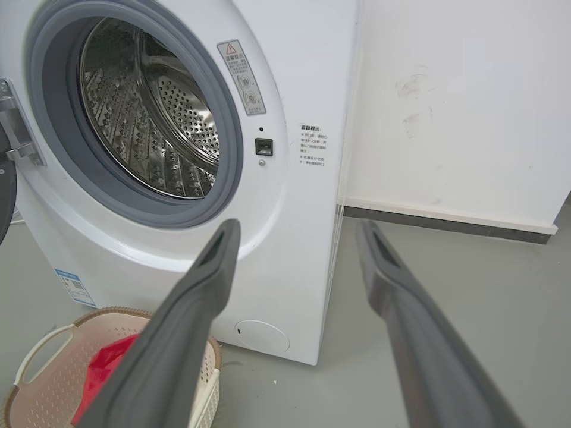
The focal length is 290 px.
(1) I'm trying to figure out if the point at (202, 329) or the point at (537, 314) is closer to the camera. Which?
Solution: The point at (202, 329).
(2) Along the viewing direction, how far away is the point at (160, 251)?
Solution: 54.1cm.
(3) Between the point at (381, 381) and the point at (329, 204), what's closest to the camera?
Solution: The point at (329, 204).
